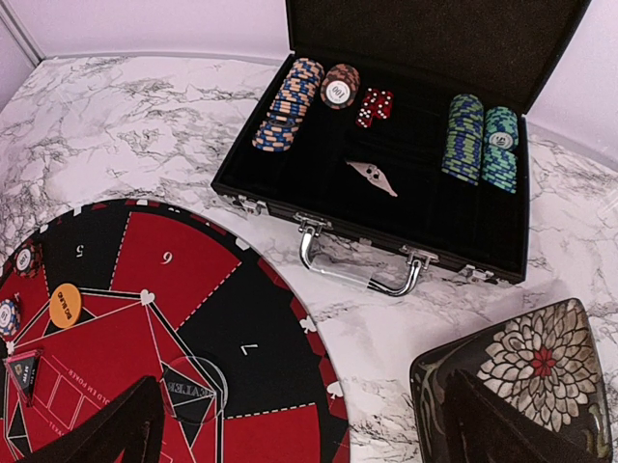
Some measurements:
nearer to lens (the spot at pixel (385, 71) / the spot at pixel (512, 370)): The spot at pixel (512, 370).
front-most of the spot at pixel (167, 98), the spot at pixel (150, 264): The spot at pixel (150, 264).
the spot at pixel (459, 143) range from camera: 29.6 centimetres.
depth at the spot at pixel (345, 43): 34.2 centimetres.
